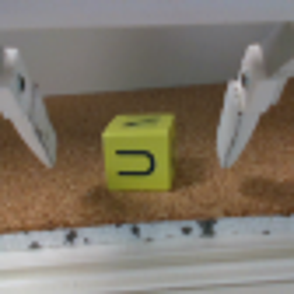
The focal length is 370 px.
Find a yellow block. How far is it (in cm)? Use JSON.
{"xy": [138, 152], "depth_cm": 19.0}
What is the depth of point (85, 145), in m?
0.28
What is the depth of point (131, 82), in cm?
46.7
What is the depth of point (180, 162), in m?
0.23
